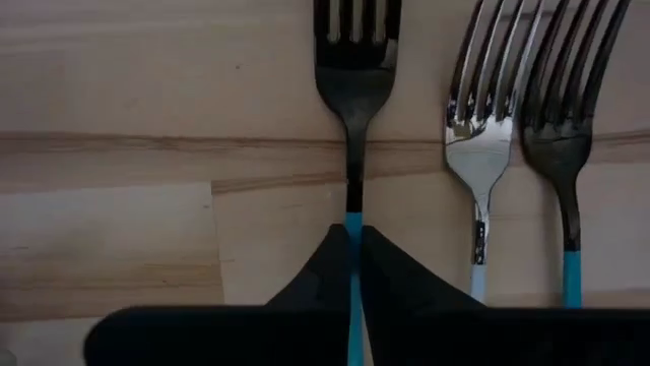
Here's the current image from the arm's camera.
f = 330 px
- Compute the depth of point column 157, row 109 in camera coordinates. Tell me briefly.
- Roughly 0.106 m from the viewpoint.
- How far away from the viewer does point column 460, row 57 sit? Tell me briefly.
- 0.102 m from the camera.
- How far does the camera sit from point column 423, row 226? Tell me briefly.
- Point column 423, row 226 sits about 0.113 m away.
